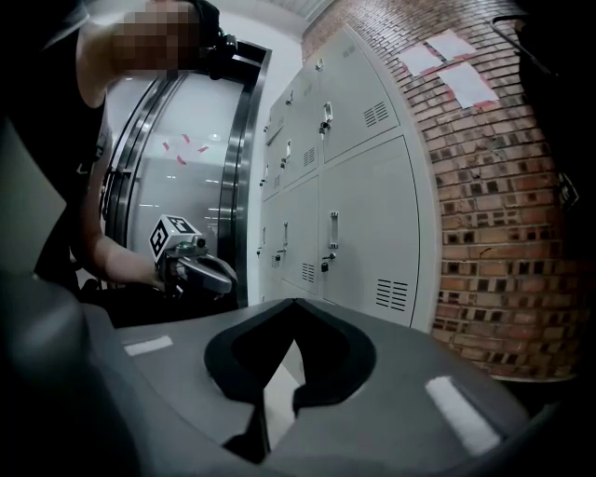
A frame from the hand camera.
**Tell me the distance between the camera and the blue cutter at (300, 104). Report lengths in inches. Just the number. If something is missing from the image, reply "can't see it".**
can't see it

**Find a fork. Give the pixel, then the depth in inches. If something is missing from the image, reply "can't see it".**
can't see it

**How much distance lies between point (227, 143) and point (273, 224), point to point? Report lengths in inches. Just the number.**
37.2

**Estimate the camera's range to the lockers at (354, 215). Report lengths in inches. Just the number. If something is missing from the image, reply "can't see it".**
14.2

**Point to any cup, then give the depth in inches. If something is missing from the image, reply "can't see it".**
can't see it

